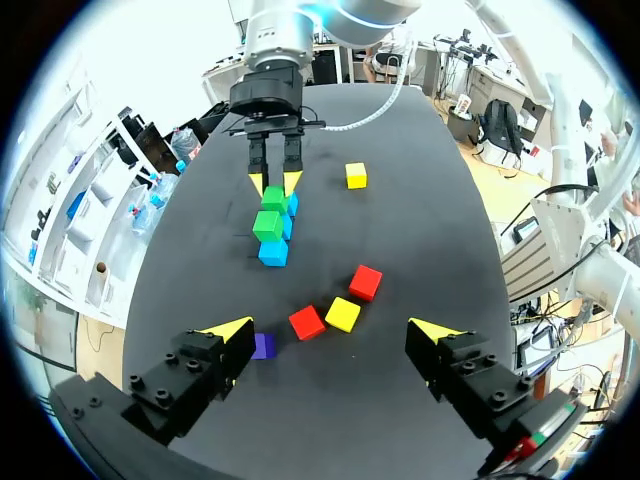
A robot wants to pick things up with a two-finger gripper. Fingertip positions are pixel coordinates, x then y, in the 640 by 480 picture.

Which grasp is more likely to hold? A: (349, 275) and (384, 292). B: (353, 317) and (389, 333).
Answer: A

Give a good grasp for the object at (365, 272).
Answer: [[345, 279], [384, 293]]

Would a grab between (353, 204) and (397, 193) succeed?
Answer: No

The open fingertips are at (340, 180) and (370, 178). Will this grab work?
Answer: Yes

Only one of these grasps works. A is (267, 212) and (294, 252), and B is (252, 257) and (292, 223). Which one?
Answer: B

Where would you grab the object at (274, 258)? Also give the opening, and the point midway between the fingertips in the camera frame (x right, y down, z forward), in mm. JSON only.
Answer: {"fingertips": [[255, 240], [290, 239]], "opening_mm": 52, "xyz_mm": [-77, -6, 275]}

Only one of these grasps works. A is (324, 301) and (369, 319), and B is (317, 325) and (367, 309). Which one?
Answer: A

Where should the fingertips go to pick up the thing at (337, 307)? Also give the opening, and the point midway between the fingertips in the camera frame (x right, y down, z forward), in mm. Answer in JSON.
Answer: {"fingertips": [[329, 295], [356, 340]], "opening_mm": 64, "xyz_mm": [15, 88, 241]}

